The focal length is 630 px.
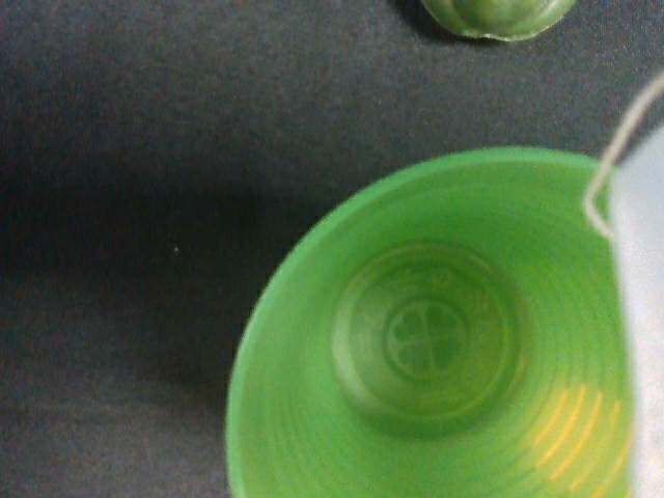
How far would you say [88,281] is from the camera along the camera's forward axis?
0.558 ft

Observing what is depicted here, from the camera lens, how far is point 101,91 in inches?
6.68

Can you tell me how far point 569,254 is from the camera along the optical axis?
13.3cm

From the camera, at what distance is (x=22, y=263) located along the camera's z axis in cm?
17.0

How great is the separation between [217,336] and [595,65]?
0.405ft

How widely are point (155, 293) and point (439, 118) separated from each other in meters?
0.089

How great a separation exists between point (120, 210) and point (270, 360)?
0.086 metres

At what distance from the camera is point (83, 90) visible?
170mm

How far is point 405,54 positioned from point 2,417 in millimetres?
145

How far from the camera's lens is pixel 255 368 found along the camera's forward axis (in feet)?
0.306

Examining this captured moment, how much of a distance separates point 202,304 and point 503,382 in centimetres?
8.2

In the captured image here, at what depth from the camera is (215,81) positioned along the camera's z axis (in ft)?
0.556

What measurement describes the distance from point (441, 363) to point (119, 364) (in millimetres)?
86

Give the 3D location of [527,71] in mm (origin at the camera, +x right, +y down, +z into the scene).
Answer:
(52, -47, 169)

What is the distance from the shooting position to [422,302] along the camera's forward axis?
16.7cm

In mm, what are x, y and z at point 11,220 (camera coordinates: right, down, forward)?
(-86, -8, 170)

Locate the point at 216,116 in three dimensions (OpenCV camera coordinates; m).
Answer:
(-0.031, -0.036, 0.169)

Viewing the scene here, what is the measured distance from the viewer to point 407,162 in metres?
0.169
